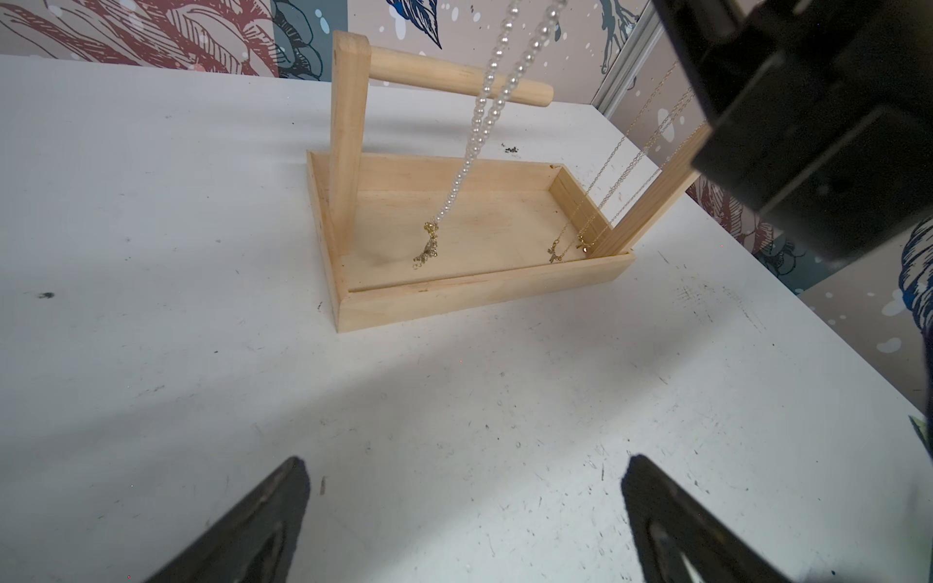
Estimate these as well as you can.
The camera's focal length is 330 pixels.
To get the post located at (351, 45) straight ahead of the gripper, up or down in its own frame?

Move the gripper up.

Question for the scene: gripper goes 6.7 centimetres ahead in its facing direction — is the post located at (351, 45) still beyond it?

yes

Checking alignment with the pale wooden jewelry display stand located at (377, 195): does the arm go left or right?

Left, I think.

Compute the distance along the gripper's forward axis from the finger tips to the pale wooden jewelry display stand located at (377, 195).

Something like 26.7 centimetres.

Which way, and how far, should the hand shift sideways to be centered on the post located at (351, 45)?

Around 5.6 centimetres left.

